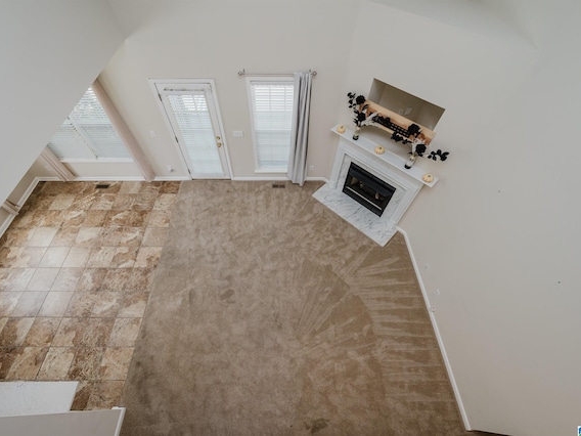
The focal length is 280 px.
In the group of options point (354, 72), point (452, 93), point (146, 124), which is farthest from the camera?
point (146, 124)

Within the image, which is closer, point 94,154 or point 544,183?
point 544,183

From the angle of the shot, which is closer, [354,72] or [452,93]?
[452,93]

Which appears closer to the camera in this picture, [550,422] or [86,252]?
[550,422]

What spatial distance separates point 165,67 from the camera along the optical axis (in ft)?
12.7

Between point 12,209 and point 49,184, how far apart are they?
817mm

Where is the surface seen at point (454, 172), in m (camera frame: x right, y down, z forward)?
(2.06, -0.57, 3.65)

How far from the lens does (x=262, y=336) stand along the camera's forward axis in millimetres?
3822

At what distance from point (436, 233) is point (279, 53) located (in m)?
3.31

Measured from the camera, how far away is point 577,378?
2193 mm

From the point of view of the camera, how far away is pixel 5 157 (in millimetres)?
2244

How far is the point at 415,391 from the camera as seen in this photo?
3525 mm

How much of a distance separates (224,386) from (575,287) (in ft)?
11.7

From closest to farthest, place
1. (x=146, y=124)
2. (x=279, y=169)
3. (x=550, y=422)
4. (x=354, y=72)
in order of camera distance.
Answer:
(x=550, y=422), (x=354, y=72), (x=146, y=124), (x=279, y=169)

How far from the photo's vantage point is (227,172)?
5545 mm

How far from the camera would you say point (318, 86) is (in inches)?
164

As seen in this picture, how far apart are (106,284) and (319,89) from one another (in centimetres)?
440

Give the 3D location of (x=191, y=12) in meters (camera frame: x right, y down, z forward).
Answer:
(-1.21, -2.49, 3.35)

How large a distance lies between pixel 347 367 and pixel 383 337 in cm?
66

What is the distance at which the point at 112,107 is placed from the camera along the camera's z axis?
429 cm

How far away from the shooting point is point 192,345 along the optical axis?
12.2 ft

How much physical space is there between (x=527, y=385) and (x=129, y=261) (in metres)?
5.17

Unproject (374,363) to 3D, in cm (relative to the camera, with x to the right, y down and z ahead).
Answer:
(108, 188, 368)
